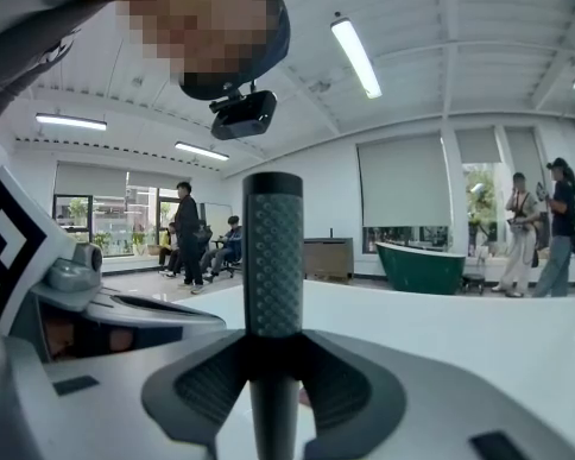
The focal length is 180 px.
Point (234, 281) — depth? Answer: about 2.97 metres
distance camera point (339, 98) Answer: about 2.33 metres
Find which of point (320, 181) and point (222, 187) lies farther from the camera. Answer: point (222, 187)
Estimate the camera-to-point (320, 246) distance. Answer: about 2.91 metres
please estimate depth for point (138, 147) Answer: about 3.03 metres
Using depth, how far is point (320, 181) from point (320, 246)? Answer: about 1.39 metres
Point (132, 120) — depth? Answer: about 2.17 metres
